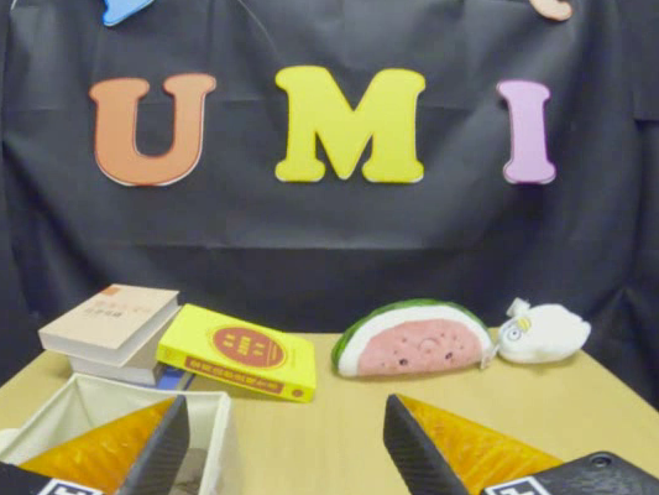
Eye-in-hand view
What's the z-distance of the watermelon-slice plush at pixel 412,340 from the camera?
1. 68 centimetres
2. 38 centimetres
1
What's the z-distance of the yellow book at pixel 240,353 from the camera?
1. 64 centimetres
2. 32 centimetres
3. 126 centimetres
1
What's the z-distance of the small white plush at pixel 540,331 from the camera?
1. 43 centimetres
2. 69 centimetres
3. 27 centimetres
2
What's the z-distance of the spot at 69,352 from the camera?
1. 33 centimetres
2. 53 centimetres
2
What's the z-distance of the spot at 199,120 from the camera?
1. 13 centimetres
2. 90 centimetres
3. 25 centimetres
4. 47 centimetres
2
